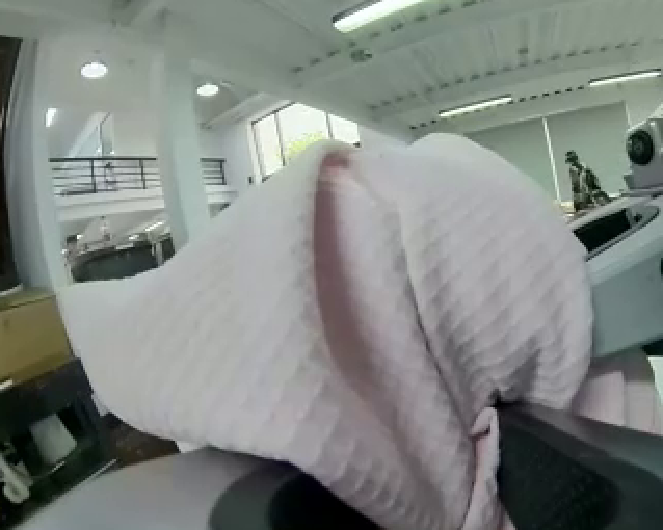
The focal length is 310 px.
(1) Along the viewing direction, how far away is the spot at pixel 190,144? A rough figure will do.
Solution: about 2.2 metres
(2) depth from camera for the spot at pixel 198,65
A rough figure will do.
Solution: about 2.4 metres
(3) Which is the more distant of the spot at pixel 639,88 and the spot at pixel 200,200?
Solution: the spot at pixel 639,88
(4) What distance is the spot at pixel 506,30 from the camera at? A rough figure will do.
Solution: about 2.5 metres
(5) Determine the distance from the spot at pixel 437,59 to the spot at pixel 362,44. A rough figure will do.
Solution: about 1.1 metres
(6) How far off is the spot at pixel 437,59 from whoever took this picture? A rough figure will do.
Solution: about 3.2 metres
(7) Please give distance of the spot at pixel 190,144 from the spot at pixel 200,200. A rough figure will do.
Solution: about 0.4 metres
